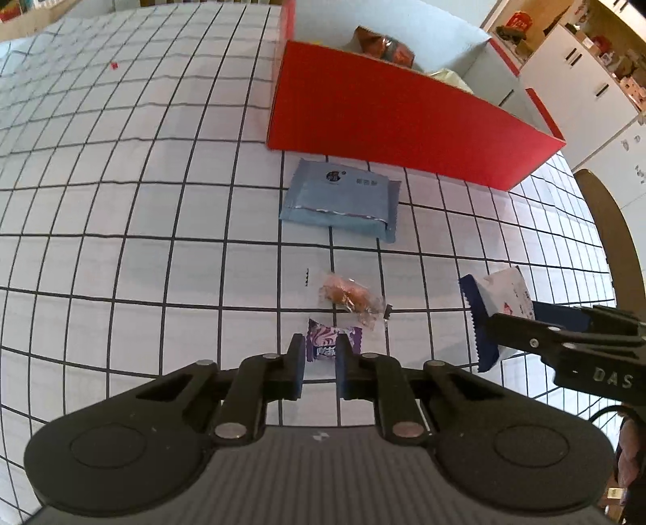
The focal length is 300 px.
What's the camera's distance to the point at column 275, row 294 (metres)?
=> 0.199 metres
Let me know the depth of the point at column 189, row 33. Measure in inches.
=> 10.9 inches
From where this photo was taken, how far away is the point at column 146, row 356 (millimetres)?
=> 163 millimetres
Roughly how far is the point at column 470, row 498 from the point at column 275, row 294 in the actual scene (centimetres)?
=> 17.3 centimetres
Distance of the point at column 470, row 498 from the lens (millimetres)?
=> 36 millimetres
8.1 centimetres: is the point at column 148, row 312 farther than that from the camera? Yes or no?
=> Yes
